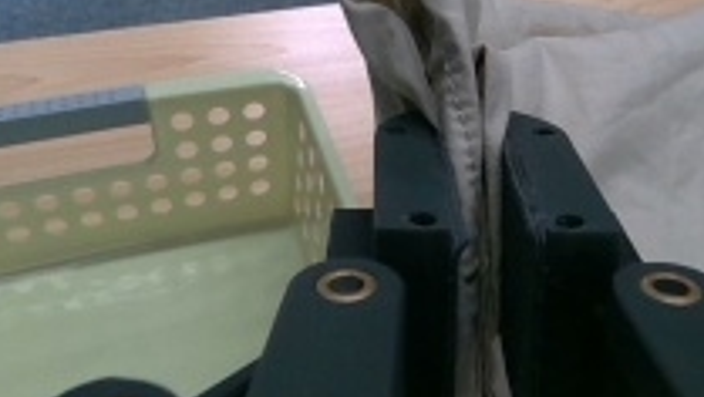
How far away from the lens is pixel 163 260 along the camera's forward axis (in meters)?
0.34

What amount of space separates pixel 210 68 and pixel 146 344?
184 millimetres

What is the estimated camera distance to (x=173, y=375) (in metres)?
0.31

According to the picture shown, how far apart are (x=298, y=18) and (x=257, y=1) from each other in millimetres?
1152

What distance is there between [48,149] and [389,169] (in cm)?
33.4

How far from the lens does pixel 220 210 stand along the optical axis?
35.0 cm

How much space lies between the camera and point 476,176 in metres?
0.10

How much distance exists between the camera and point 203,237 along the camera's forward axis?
353 mm

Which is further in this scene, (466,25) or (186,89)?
(186,89)

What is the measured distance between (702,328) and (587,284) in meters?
0.01

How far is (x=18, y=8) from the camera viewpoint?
152.5 centimetres

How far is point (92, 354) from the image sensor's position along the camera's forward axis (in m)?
0.31

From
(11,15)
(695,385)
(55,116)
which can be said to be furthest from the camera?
(11,15)

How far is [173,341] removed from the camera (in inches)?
12.55

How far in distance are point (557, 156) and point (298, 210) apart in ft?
0.86

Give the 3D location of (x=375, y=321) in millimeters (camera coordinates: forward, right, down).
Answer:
(67, 2, 11)

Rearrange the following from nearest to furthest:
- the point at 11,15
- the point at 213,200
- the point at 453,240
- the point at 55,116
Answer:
the point at 453,240
the point at 55,116
the point at 213,200
the point at 11,15

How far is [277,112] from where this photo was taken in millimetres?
316

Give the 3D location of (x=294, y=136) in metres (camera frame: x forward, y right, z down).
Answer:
(0.319, -0.024, -0.027)

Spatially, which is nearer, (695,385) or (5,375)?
(695,385)

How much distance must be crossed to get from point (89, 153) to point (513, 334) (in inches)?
13.34

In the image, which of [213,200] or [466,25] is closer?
[466,25]

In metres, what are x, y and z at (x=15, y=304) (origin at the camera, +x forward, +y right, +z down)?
(0.326, -0.143, 0.044)
